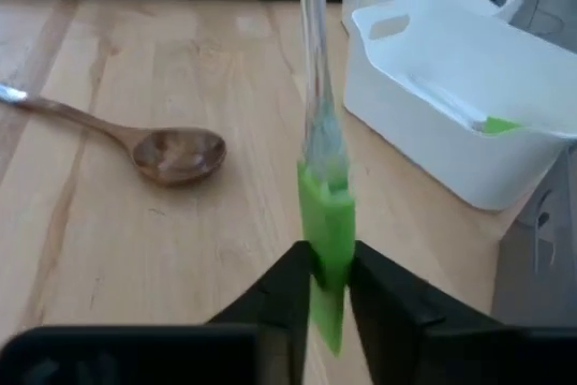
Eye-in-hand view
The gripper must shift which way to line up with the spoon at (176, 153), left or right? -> left
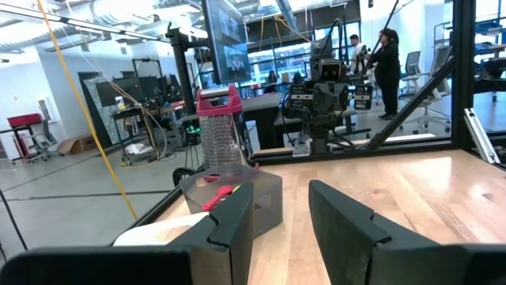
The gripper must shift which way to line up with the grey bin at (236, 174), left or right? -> left
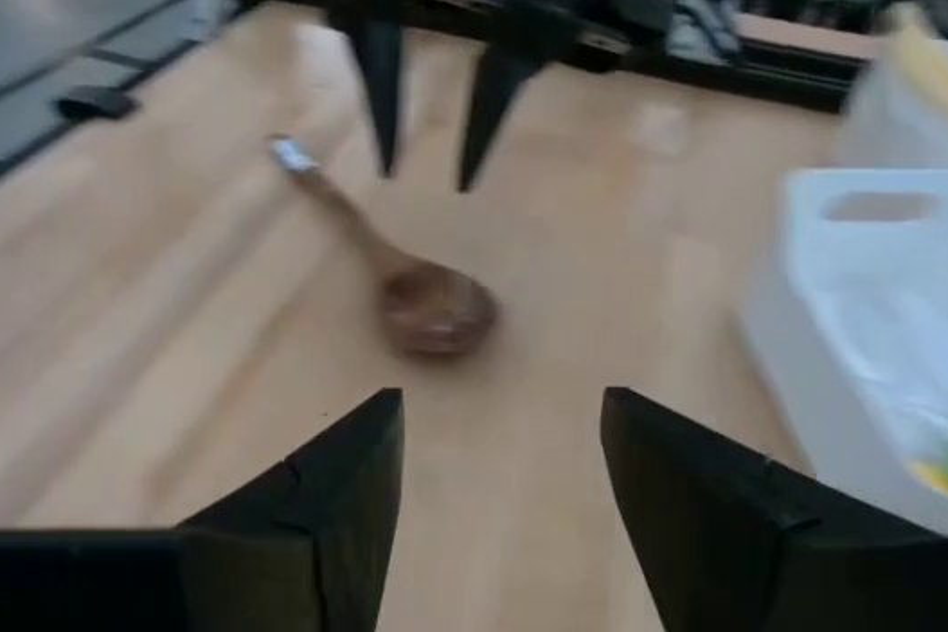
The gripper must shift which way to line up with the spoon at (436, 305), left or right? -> left
